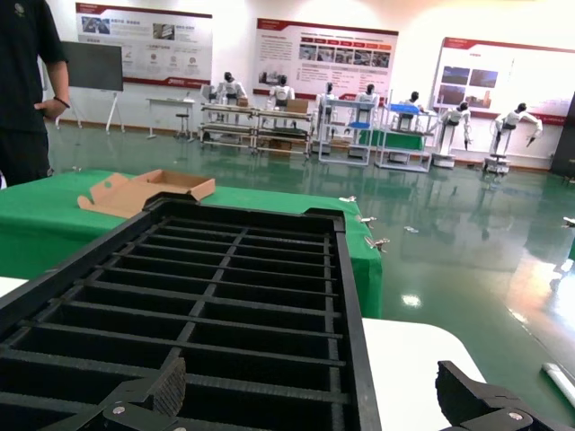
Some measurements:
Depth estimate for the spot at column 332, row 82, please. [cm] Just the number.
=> 772.5
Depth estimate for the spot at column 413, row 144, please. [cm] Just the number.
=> 679.9
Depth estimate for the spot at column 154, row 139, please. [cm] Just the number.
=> 722.3
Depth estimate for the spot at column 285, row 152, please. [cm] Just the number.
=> 692.7
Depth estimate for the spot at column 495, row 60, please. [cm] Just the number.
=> 762.9
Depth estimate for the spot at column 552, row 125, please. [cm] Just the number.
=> 800.8
